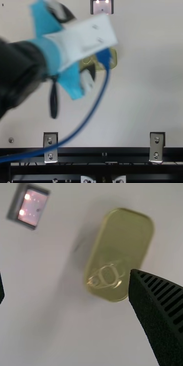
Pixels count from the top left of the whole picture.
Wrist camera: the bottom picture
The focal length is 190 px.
The width of the can seen at (124, 237) is 2.2 in.
The longest measurement of the can seen at (124, 237) is around 3.9 in.
